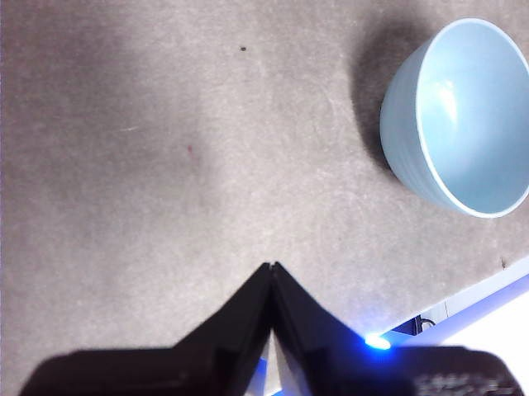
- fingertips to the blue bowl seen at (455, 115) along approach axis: 17.0 centimetres
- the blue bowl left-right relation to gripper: right
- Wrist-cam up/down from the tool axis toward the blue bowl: up
